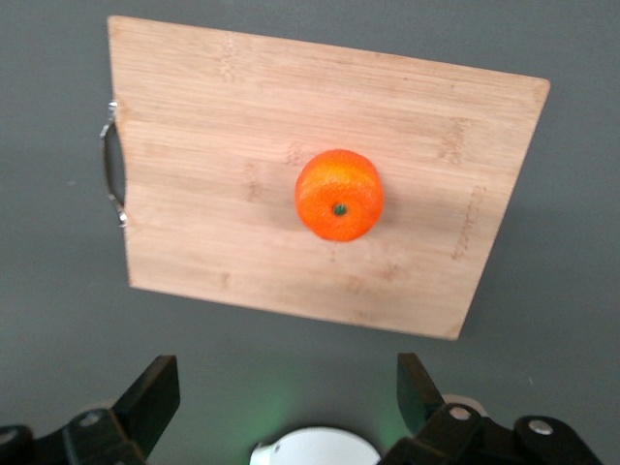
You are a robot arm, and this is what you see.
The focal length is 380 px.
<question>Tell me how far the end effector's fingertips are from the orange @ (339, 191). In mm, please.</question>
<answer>138 mm</answer>
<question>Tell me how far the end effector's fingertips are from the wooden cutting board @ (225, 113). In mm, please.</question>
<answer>218 mm</answer>
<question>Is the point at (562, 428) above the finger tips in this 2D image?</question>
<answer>no</answer>
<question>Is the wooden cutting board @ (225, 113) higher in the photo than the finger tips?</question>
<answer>yes</answer>
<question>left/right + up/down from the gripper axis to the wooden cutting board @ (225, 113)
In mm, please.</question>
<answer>left: 60 mm; up: 148 mm</answer>
